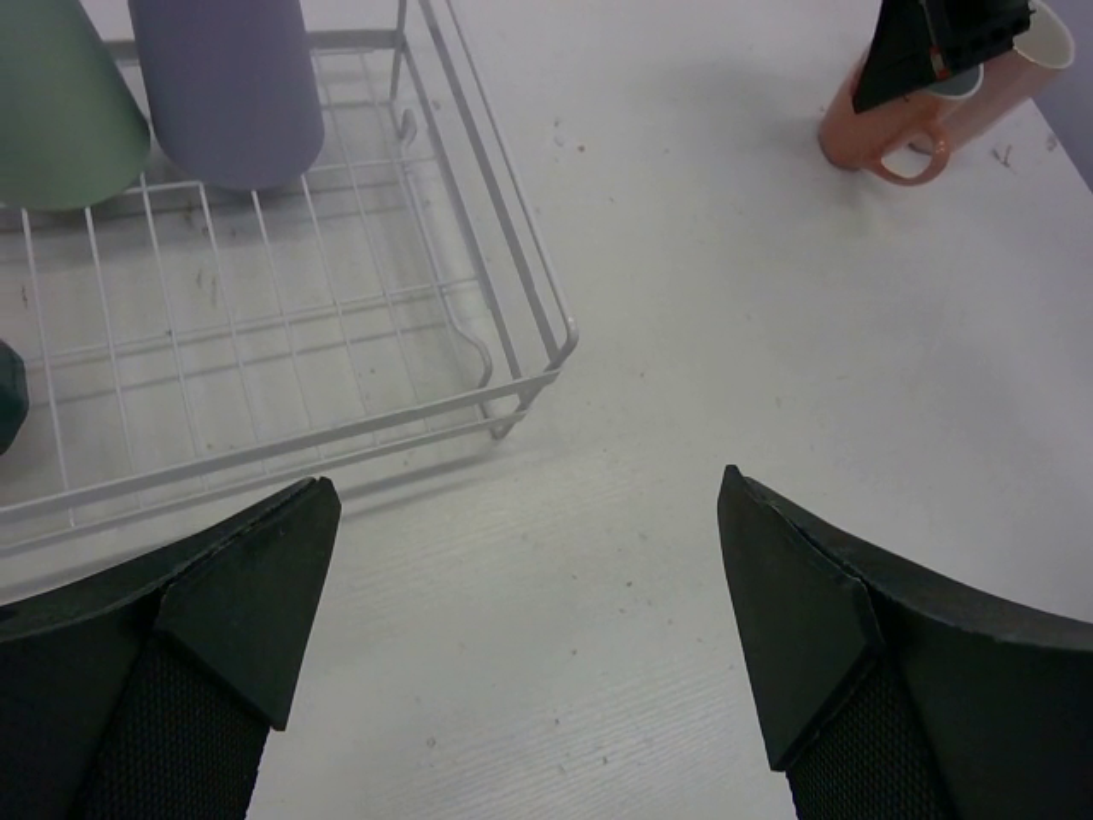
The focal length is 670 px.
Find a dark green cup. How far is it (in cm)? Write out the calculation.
Position in the image: (9, 393)
Endpoints: (14, 351), (14, 439)
Apparent size = 439 - 351 = 88 px
Actual size ≈ 3.9 cm
Distance from the camera = focal length × actual size / apparent size = 670 × 3.9 / 88 = 29.7 cm
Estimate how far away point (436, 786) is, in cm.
32.2
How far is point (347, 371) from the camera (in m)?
0.382
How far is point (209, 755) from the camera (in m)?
0.098
